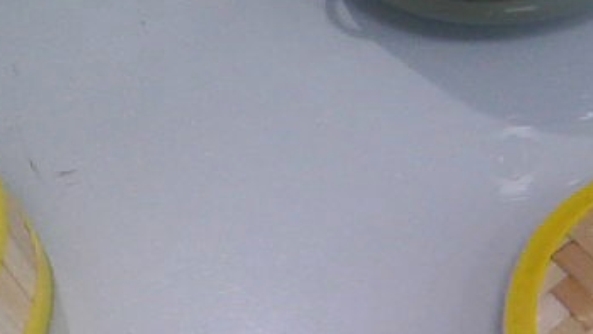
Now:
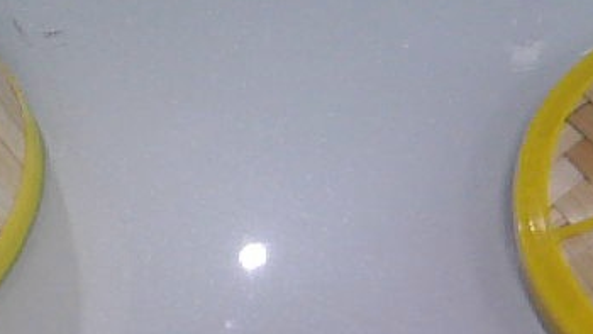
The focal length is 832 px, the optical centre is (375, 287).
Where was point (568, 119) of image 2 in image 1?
[553, 257]
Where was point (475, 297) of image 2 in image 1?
out of view
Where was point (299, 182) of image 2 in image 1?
[297, 314]
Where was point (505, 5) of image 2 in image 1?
[492, 147]
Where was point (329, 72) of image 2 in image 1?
[327, 208]
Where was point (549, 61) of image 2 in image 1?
[535, 200]
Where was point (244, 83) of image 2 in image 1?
[246, 219]
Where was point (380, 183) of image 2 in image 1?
[375, 316]
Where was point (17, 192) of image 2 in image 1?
[26, 326]
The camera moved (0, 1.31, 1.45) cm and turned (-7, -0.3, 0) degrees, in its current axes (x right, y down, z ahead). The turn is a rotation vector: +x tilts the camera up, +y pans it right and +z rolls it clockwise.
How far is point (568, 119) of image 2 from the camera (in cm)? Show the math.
Same point in image 1: (553, 257)
Lens distortion: small
Without the rotation = (553, 257) rotated by (7, 0.3, 0) degrees = (560, 154)
Parallax in y = 154 - 119 = 35 px
Pixels from centre = 154 - 287 = -133 px
Depth = (focal length * move down - pixels from centre * move ahead) / parallax = (832 * 1.31 - (-133) * 1.45) / 35 = (1089.92 - (-192.85)) / 35 = 1282.77 / 35 = 36.7 cm
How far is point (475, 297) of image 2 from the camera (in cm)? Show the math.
Same point in image 1: out of view, so can't triangulate
Estimated depth: about 36.1 cm
